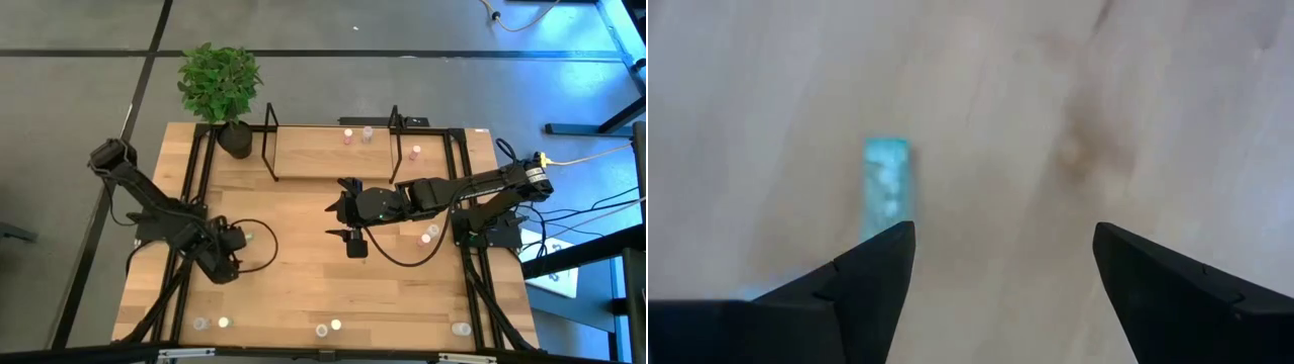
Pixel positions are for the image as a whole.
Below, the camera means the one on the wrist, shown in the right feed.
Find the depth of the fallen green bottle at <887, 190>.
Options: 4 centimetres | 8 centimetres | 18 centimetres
18 centimetres
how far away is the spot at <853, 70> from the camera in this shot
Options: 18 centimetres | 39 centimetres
18 centimetres
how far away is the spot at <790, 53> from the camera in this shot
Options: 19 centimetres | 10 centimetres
19 centimetres
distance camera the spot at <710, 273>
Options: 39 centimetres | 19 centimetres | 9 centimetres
19 centimetres
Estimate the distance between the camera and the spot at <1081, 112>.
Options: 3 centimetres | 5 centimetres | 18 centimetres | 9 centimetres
18 centimetres
